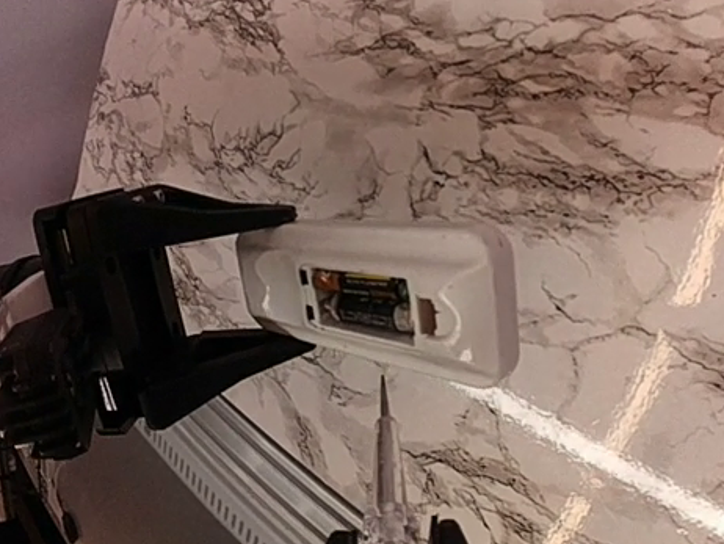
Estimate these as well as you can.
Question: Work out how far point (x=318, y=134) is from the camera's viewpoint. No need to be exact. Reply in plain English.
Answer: Roughly 37 centimetres.

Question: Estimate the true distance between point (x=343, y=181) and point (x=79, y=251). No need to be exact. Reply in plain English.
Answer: I get 20 centimetres.

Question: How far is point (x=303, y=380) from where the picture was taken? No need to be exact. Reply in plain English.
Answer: Roughly 39 centimetres.

